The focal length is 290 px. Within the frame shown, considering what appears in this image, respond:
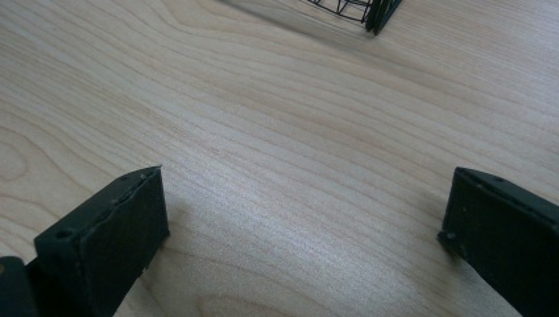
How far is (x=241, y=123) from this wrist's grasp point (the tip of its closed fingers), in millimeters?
31

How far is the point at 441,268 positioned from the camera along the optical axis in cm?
9.0

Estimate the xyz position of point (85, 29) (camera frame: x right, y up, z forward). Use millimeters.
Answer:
(-94, 62, 137)

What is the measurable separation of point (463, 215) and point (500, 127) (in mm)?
62

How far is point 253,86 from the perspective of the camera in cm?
12.3

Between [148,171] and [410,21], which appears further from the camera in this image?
[410,21]

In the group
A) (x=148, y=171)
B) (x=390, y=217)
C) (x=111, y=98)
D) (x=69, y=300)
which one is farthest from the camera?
(x=111, y=98)

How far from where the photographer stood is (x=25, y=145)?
0.109m

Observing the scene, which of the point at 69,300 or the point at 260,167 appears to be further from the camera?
the point at 260,167

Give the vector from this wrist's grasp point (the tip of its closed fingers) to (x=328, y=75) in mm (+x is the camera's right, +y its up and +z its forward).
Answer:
(13, 42, 13)

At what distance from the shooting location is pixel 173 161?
0.350 ft

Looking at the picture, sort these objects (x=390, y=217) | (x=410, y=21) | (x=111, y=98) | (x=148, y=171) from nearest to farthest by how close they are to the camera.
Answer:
(x=148, y=171), (x=390, y=217), (x=111, y=98), (x=410, y=21)

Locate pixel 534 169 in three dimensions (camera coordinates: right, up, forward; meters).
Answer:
(0.095, -0.004, 0.106)

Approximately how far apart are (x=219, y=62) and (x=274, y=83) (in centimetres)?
2.8

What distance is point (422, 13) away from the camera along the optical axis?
0.473 feet

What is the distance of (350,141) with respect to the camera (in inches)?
4.37

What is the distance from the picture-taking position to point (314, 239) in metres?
0.094

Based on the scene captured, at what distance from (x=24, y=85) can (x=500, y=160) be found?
0.197 m

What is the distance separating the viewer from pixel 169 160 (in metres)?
0.107

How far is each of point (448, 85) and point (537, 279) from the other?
8.9 cm

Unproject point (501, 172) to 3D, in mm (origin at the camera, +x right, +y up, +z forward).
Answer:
(83, -5, 106)

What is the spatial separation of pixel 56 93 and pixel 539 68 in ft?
0.699

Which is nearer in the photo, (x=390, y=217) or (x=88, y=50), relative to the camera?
(x=390, y=217)

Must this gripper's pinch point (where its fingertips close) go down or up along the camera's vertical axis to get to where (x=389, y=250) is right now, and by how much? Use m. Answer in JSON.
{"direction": "down", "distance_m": 0.023}

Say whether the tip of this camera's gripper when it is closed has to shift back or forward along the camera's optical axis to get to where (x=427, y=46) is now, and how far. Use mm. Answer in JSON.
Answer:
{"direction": "forward", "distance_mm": 22}

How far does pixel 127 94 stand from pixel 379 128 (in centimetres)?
10.5

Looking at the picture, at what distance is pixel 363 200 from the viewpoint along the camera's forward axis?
0.101 meters
